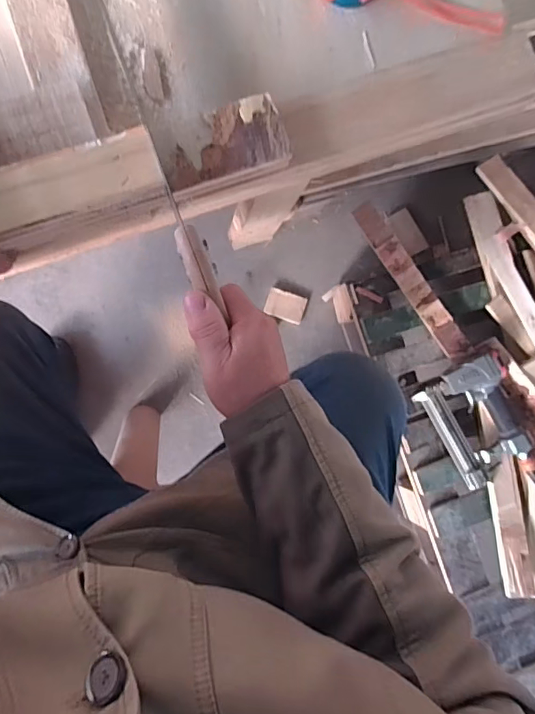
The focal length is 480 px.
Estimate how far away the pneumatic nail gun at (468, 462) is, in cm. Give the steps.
Opposite edges: (462, 363), (523, 460)
Physical span: about 21.2 cm
Apparent span = sqrt((523 - 462)^2 + (460 - 363)^2) = 115 px
Depth = focal length * physical span / apparent span = 480 * 21.2 / 115 = 88.5 cm
